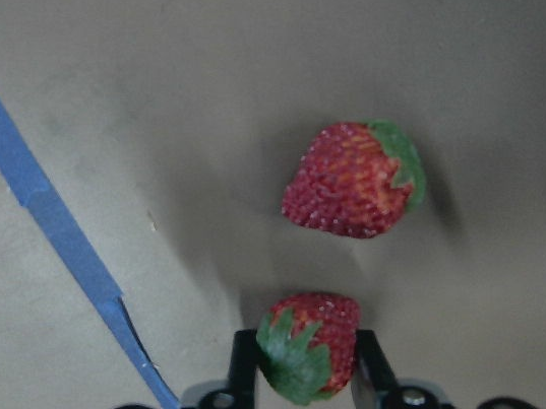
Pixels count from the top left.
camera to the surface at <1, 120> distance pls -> It's about 5.0 in away.
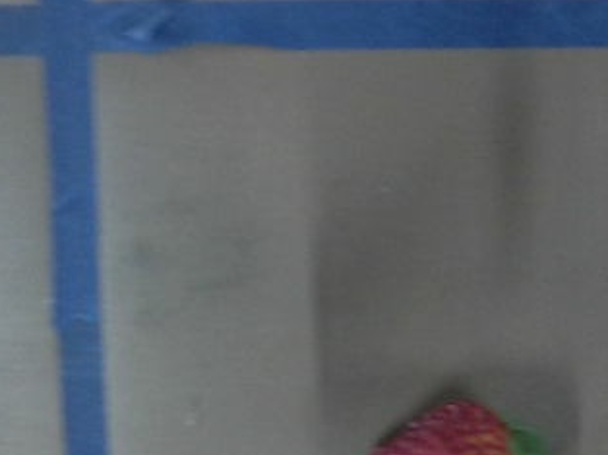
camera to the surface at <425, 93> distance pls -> It's about 7.2 in away.
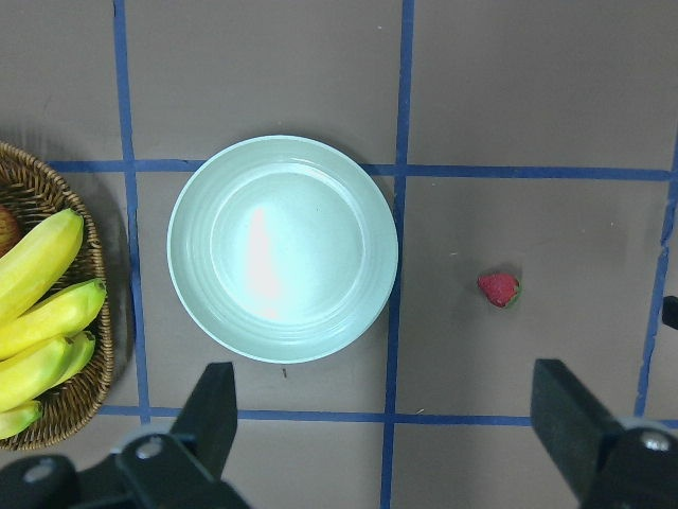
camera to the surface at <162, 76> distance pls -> It's about 16.4 in away.
